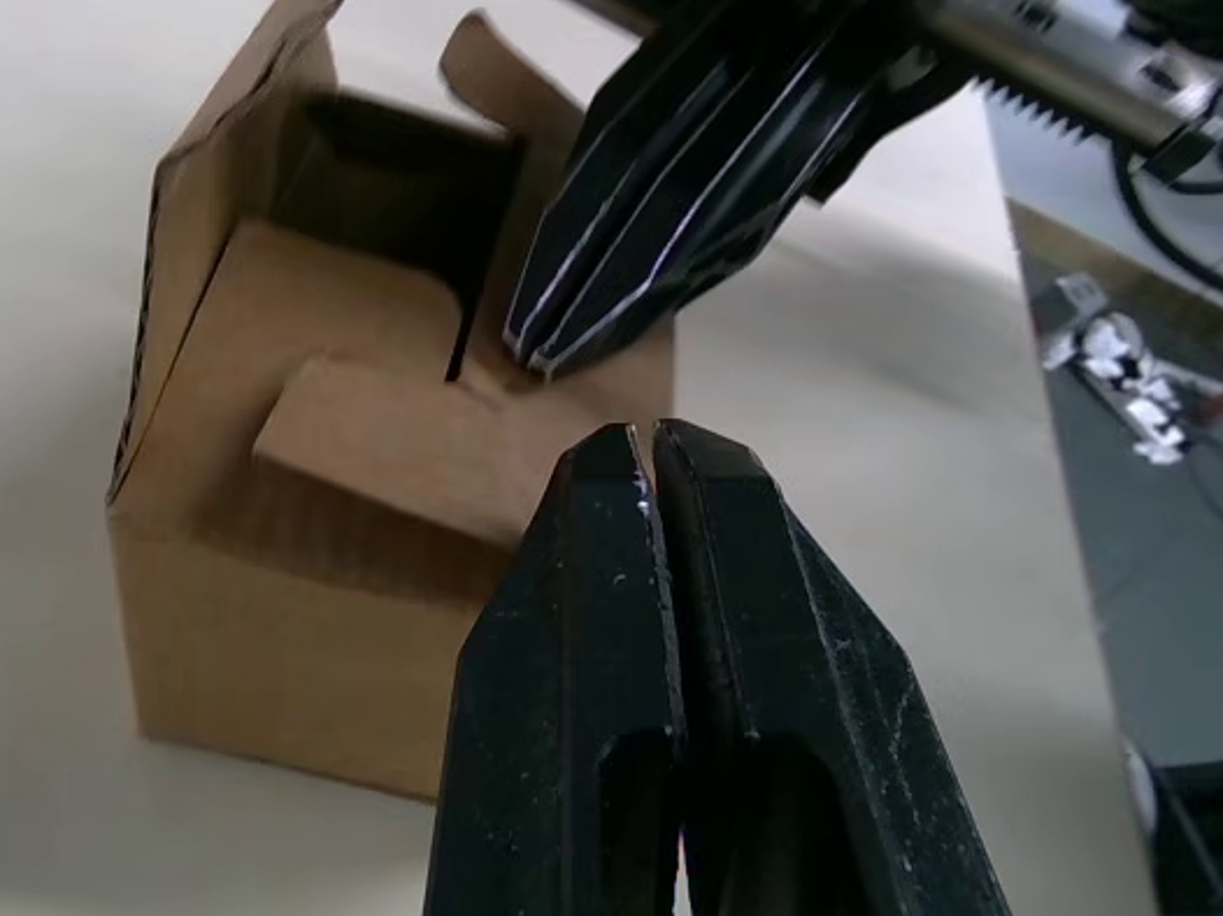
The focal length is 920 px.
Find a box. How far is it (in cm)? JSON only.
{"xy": [338, 449], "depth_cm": 9.9}
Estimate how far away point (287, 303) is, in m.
0.120
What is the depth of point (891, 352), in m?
0.288
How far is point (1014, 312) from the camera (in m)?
0.336
